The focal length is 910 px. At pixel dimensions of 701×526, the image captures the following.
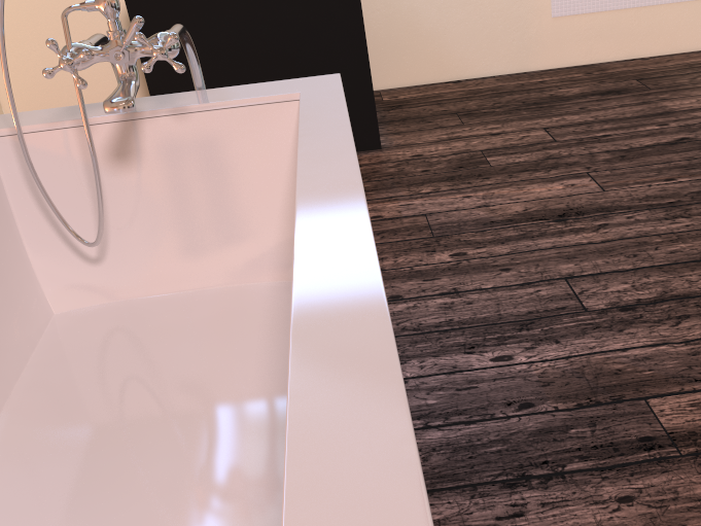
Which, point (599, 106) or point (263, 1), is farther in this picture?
point (599, 106)

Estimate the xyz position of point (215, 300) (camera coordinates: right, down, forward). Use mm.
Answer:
(-273, 76, 1872)

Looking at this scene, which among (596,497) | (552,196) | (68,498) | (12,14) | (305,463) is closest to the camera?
(305,463)

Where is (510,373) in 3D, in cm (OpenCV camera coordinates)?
(36, 25, 203)

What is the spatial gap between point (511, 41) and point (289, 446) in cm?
432

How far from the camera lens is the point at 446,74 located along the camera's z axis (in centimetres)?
479

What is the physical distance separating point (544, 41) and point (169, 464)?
3900 millimetres

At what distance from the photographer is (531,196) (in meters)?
3.06

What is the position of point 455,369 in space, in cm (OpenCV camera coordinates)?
(24, 24, 207)

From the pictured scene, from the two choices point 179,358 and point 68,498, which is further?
point 179,358

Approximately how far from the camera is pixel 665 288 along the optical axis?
2.30m

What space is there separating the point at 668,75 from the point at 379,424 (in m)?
4.10

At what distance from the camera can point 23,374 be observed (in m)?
1.68

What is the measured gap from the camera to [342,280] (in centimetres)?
97

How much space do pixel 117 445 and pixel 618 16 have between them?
4029 mm

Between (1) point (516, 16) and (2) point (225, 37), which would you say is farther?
(1) point (516, 16)

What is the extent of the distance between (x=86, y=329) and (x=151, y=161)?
36cm

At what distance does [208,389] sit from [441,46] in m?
3.53

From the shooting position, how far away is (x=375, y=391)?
2.48 ft

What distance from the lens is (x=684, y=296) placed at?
7.38 feet

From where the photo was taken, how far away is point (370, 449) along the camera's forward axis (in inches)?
26.9

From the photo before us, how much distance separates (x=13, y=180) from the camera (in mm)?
1888

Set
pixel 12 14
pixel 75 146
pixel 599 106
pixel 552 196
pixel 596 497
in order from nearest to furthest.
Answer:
pixel 596 497, pixel 75 146, pixel 552 196, pixel 599 106, pixel 12 14
